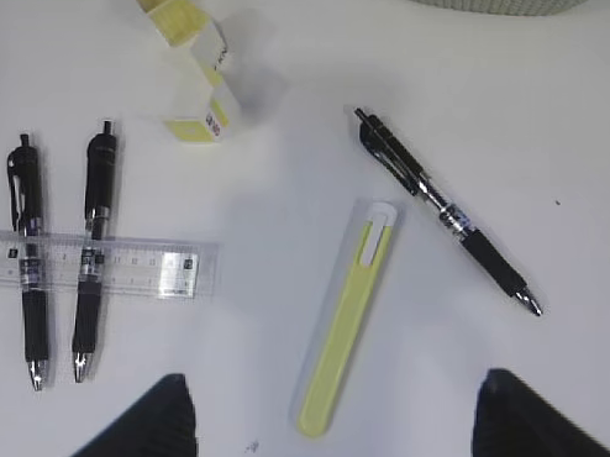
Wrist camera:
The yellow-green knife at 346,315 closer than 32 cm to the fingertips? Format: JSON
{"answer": true}
